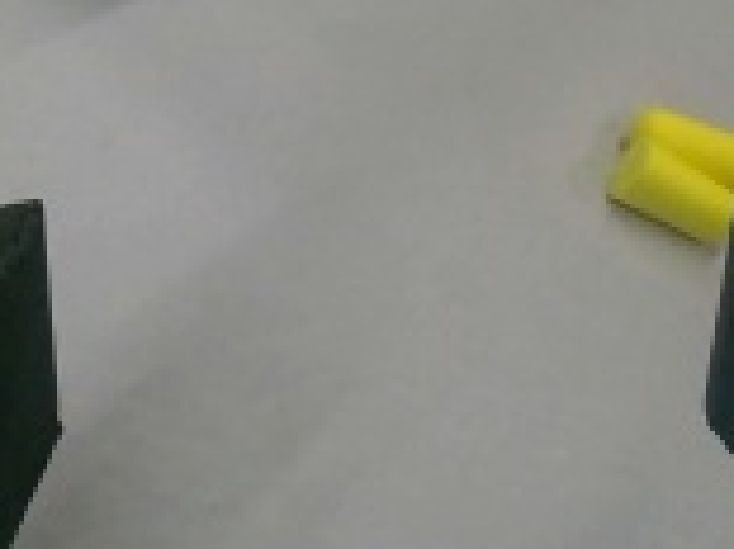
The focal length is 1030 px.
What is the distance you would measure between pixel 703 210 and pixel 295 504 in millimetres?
99

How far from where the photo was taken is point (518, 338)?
175mm

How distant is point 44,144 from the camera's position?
154 millimetres

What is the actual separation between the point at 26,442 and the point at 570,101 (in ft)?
0.493

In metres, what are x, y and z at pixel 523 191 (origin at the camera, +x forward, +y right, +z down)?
(0.193, 0.028, -0.015)

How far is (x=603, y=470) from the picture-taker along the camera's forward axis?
16.8 centimetres

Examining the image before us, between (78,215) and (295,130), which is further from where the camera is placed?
(295,130)

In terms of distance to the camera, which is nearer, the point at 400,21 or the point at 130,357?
the point at 130,357

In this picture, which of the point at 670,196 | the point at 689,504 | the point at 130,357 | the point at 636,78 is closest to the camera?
the point at 130,357

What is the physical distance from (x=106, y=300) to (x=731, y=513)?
0.108 meters

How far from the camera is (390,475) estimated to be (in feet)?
0.498

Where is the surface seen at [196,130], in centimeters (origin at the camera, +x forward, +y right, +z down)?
(16.8, -2.8, -2.4)

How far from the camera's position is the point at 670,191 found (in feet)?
0.638

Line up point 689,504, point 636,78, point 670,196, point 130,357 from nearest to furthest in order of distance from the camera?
point 130,357, point 689,504, point 670,196, point 636,78

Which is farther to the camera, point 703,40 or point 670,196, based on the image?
point 703,40

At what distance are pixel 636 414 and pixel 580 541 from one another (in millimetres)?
28

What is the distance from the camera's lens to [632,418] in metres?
0.177

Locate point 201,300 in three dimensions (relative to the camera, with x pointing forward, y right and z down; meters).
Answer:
(0.153, -0.025, 0.004)

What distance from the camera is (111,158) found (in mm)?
158

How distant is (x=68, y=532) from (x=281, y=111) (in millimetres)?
82

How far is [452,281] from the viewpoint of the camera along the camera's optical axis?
175 mm

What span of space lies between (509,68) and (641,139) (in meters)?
0.030

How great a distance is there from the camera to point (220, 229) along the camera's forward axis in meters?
0.160
